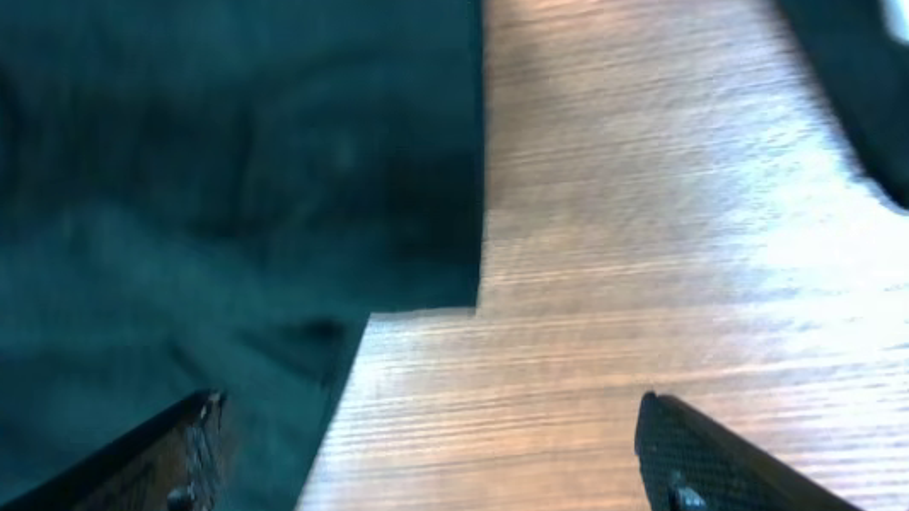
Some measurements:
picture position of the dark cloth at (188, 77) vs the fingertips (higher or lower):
higher
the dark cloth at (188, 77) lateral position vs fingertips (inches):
left: 2.5
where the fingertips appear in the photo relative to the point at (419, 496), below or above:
above
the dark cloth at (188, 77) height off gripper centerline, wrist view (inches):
up: 1.7
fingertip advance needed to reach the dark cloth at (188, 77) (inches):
2.9
